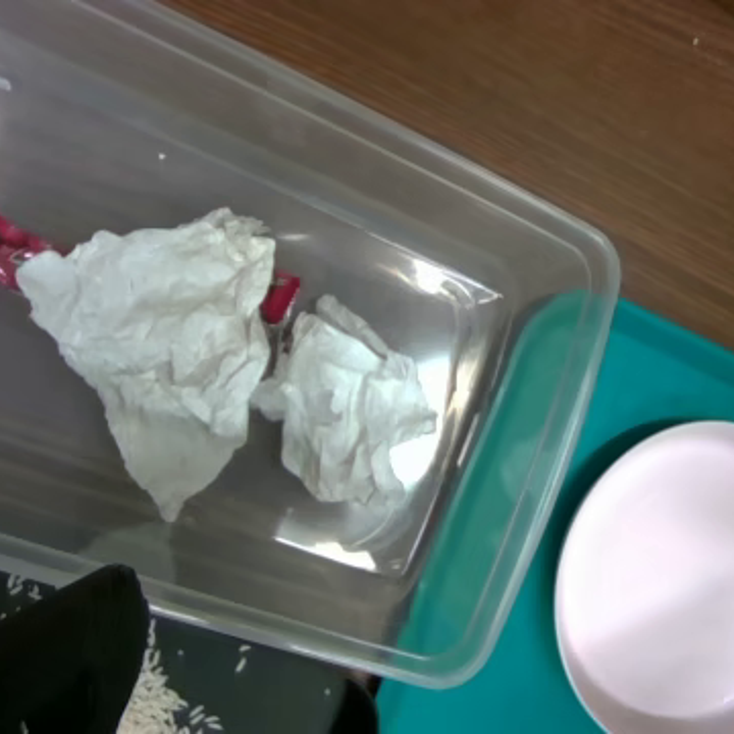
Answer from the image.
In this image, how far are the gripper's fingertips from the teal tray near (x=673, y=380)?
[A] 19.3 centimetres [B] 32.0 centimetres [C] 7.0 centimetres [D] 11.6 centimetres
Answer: B
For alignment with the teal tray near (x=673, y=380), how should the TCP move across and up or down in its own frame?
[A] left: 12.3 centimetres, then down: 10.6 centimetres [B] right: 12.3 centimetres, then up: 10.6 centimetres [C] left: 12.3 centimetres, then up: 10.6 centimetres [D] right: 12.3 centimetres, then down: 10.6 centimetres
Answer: D
